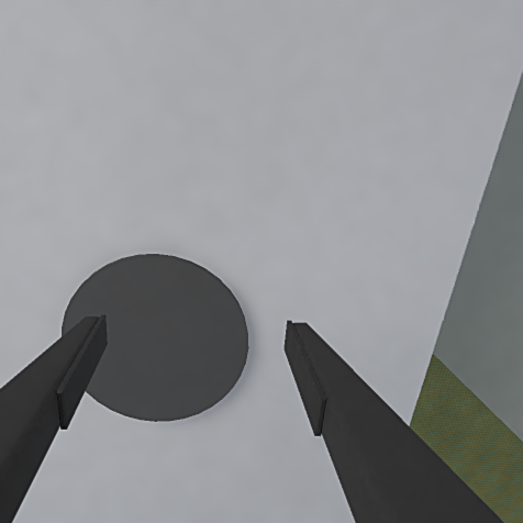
> remaining fingertip advance to the coaster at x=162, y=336?
Close to 6.7 cm.
> remaining fingertip advance to the point at x=300, y=249?
Close to 7.1 cm.
> remaining fingertip advance to the point at x=436, y=36?
Close to 7.0 cm.
> In which direction and by how much should the end effector translate sideways to align with the coaster?
Just about 2.1 cm to the left.
